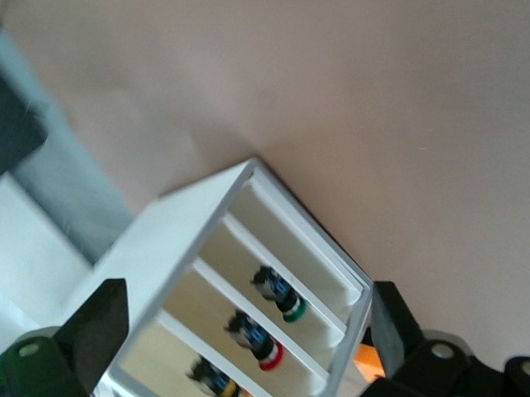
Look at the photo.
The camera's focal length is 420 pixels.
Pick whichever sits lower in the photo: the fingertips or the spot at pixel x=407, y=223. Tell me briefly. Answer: In the photo, the fingertips appear lower than the spot at pixel x=407, y=223.
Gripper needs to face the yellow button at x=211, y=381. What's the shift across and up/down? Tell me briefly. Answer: 6.1cm left and 22.4cm down.
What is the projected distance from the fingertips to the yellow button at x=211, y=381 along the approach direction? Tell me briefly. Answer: 27.6cm.
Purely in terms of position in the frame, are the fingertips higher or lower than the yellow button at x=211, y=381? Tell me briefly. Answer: The fingertips are higher in the frame.
